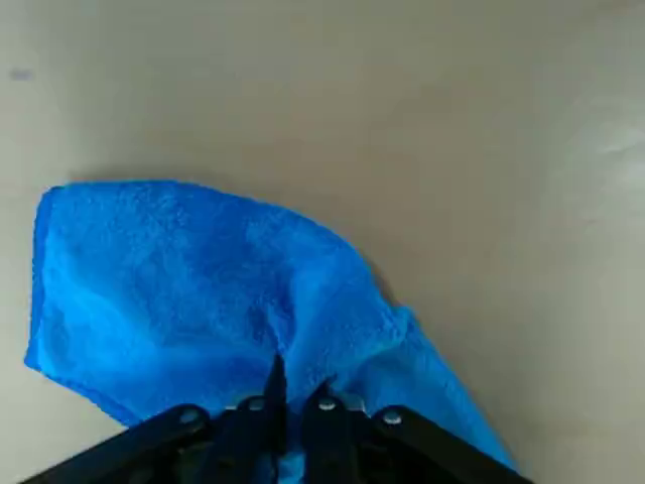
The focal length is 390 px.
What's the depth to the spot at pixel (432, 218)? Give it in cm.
15.2

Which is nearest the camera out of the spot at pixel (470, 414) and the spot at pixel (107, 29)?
spot at pixel (107, 29)

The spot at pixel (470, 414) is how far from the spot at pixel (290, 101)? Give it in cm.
14.3

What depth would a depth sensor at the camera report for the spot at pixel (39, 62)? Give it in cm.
13.2

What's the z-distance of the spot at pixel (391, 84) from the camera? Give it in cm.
13.8

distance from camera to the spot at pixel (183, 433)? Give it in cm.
9.8

